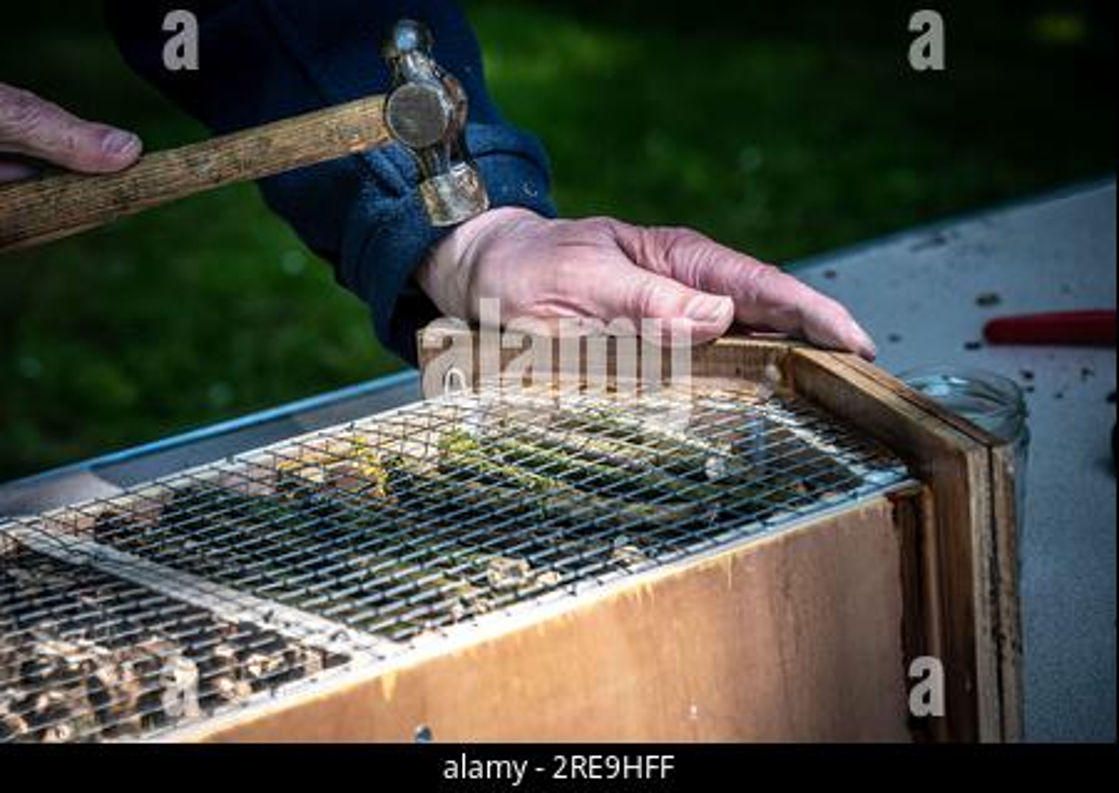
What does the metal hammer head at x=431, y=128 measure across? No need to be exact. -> approx. 3 centimetres
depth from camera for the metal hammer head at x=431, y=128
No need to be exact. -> approx. 96 centimetres
